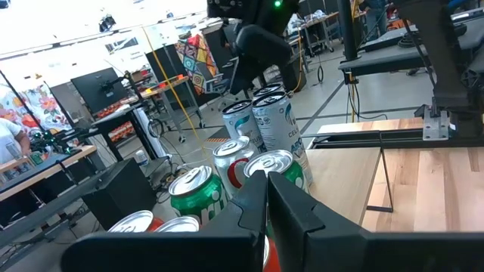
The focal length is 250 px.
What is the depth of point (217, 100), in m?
5.326
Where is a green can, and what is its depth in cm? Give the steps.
Position in the image: (195, 190)
Opposite edges: (177, 213), (219, 177)
Size in pixels = √((219 − 177)² + (213 − 177)²) = 55 px
Physical size ≈ 6.2 cm
Depth = focal length × physical size ÷ size in pixels = 250 × 6.2 ÷ 55 = 28.2 cm
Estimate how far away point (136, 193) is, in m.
2.335
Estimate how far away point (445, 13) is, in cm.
41.9
